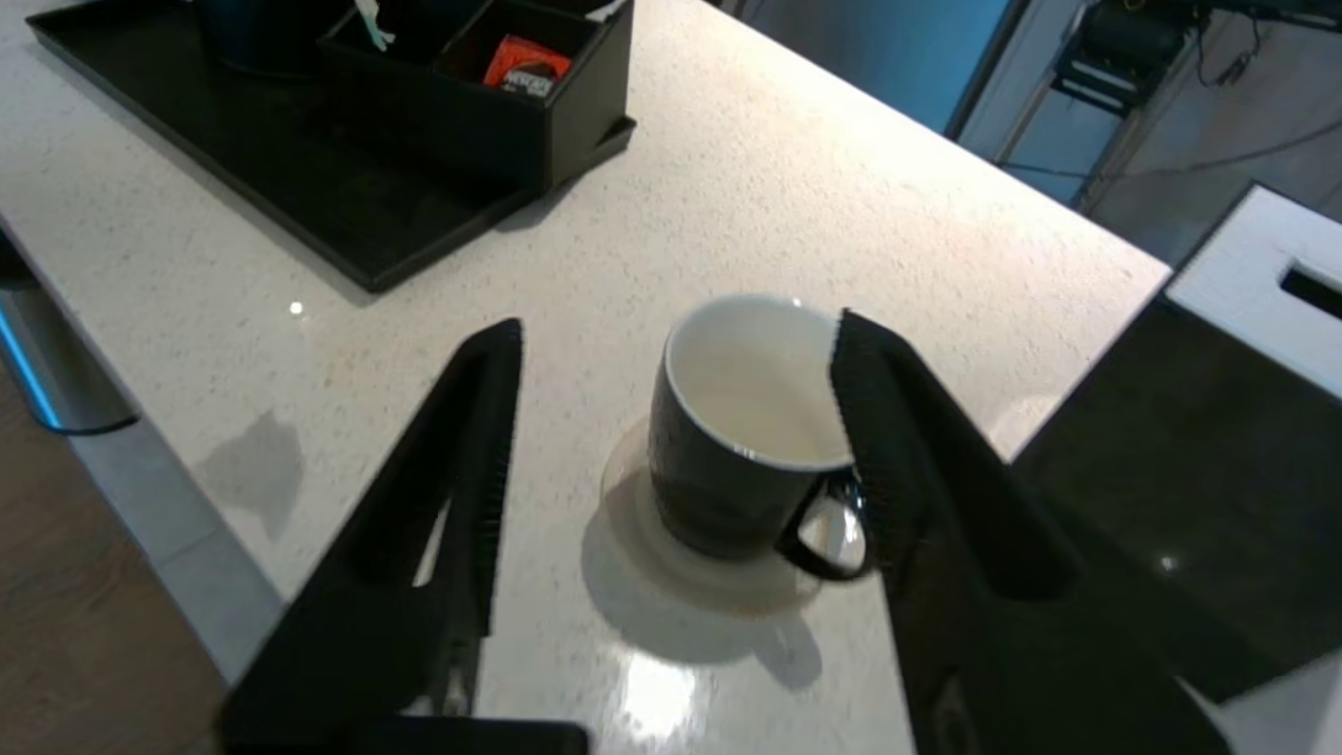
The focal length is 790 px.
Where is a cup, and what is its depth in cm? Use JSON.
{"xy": [749, 452], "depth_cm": 29.0}
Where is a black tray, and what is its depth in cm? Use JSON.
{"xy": [382, 211], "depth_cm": 48.5}
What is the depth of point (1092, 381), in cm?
31.5
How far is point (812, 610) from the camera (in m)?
0.35
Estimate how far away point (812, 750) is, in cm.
30.5
